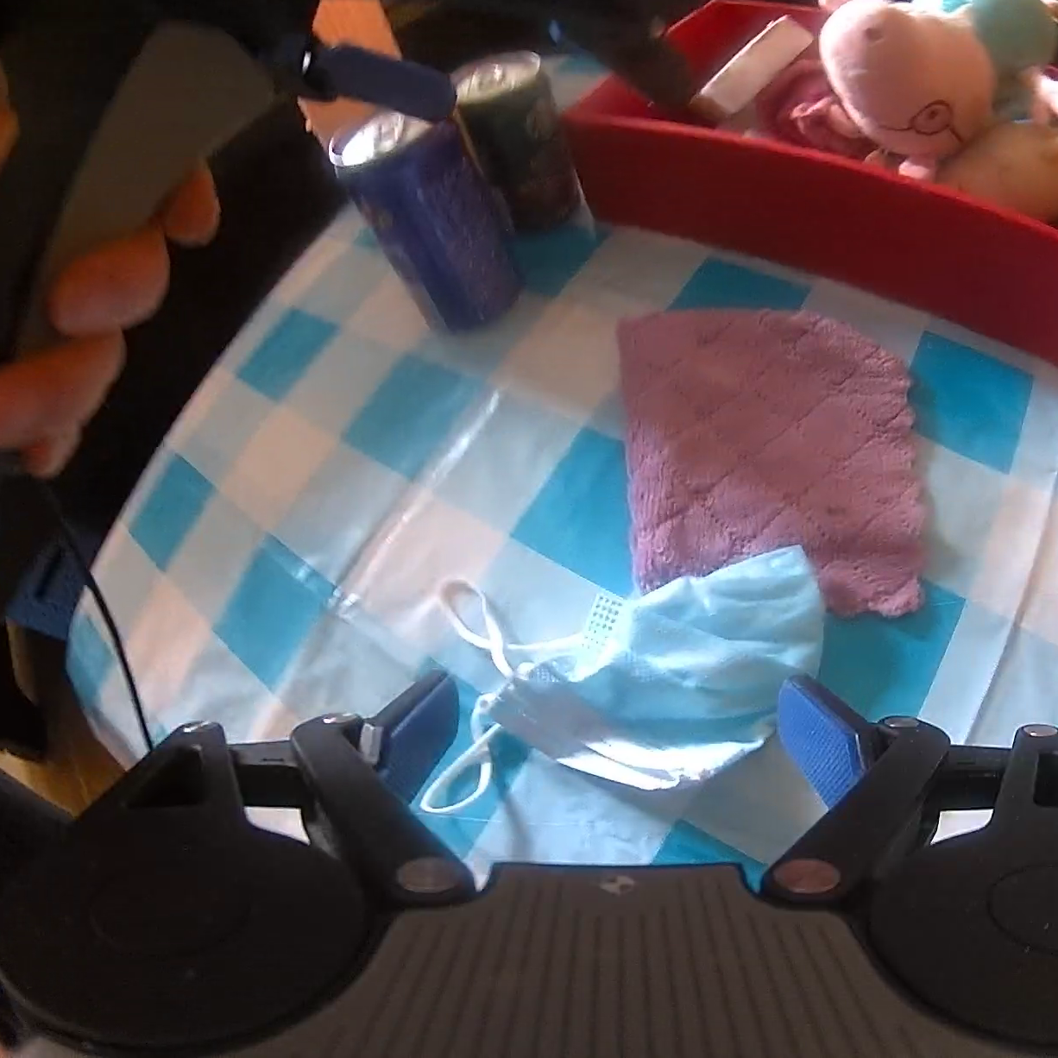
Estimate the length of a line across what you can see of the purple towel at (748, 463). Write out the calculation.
Actual size ≈ 10.9 cm
Endpoints: (627, 463), (913, 463)
Size in the image = 913 - 627 = 286 px
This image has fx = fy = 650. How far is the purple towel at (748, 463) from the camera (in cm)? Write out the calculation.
Distance from the camera = focal length × actual size / size in the image = 650 × 10.9 / 286 = 24.8 cm
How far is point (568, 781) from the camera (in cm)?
20.8
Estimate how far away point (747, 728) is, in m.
0.19
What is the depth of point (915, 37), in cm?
16.6
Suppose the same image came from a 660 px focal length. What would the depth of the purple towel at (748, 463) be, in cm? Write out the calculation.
Distance from the camera = focal length × actual size / size in the image = 660 × 10.9 / 286 = 25.2 cm
